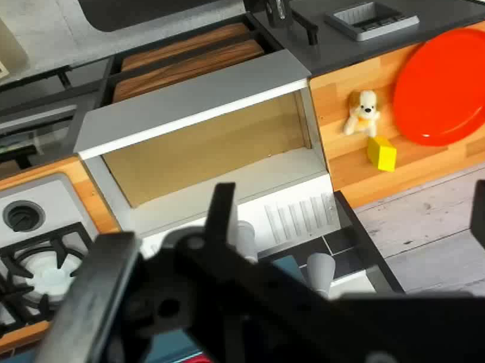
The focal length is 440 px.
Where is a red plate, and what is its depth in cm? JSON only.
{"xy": [448, 87], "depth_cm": 64.3}
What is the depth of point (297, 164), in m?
0.727
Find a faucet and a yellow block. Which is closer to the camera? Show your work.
Faucet: at (320, 272), depth ≈ 56.4 cm
Yellow block: at (382, 153), depth ≈ 64.3 cm
Comparison: 56.4 < 64.3
Answer: faucet
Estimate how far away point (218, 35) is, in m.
0.973
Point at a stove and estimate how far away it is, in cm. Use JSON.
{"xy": [55, 197], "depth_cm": 57.3}
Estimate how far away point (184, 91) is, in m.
0.681
